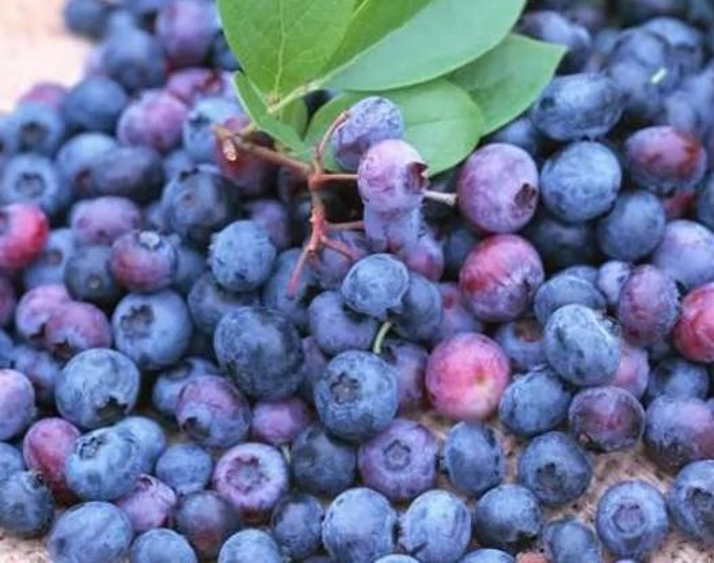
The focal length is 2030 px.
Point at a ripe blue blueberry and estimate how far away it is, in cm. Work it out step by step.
Location: (356, 395)
Endpoints: (348, 438), (365, 352)
Size in the image = √((365 − 348)² + (438 − 352)²) = 88 px
True size ≈ 1.4 cm
Distance from the camera = focal length × true size / size in the image = 2030 × 1.4 / 88 = 32.3 cm
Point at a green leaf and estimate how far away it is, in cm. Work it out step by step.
Location: (424, 121)
Endpoints: (319, 110), (481, 126)
Size in the image = √((481 − 319)² + (126 − 110)²) = 163 px
True size ≈ 2.7 cm
Distance from the camera = focal length × true size / size in the image = 2030 × 2.7 / 163 = 33.6 cm
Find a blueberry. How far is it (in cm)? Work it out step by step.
Location: (578, 107)
Endpoints: (531, 118), (622, 96)
Size in the image = √((622 − 531)² + (118 − 96)²) = 94 px
True size ≈ 1.5 cm
Distance from the camera = focal length × true size / size in the image = 2030 × 1.5 / 94 = 32.4 cm
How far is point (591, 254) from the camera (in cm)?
33.6
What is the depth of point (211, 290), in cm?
33.0
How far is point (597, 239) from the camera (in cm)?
33.6
